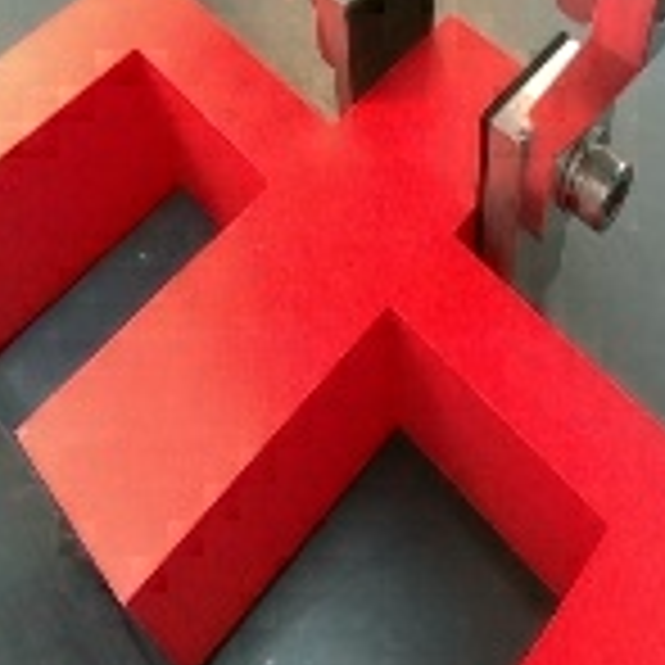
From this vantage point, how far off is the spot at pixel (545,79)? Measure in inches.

5.0 in

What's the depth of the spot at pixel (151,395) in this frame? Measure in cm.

12.6 cm

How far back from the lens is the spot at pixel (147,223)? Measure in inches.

6.9 in

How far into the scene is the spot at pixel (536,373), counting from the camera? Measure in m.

0.117 m

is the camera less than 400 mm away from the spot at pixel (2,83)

yes

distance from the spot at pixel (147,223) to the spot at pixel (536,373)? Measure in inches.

3.9 in

